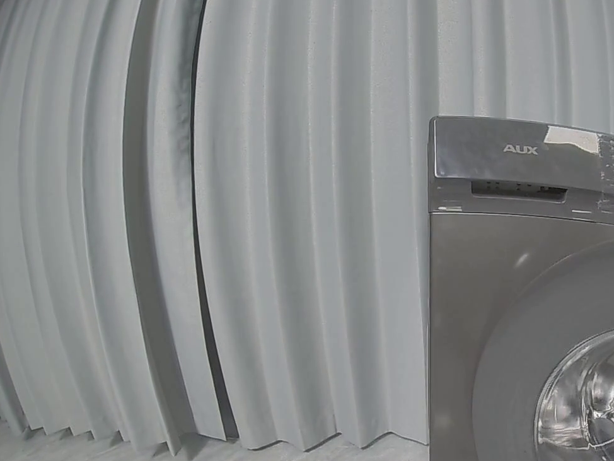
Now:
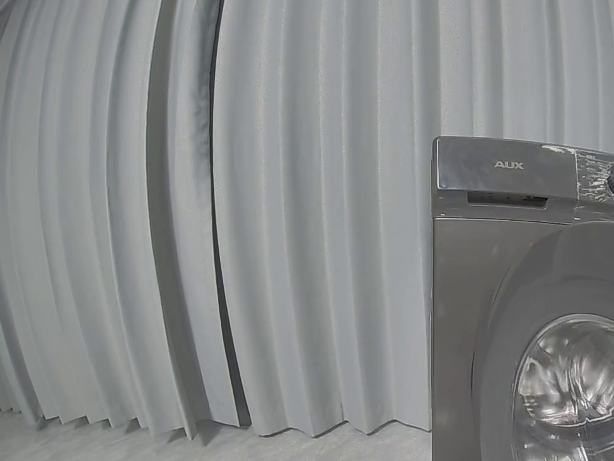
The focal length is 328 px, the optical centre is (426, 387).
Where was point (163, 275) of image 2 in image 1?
[142, 280]
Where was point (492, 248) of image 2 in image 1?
[500, 248]
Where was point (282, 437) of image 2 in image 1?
[270, 450]
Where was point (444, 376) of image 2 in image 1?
[443, 399]
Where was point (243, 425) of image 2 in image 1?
[230, 438]
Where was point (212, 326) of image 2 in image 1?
[194, 334]
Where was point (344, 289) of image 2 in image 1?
[334, 294]
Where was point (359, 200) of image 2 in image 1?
[350, 196]
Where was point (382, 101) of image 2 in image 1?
[375, 90]
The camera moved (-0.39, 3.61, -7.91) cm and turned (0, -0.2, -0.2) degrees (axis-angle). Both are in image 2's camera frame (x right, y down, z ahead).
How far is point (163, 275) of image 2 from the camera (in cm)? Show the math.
In image 1: (142, 280)
Lens distortion: too large to triangulate
Estimated depth ≈ 86.5 cm
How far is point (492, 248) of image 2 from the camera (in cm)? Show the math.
In image 1: (500, 248)
Lens distortion: too large to triangulate
Estimated depth ≈ 46.6 cm
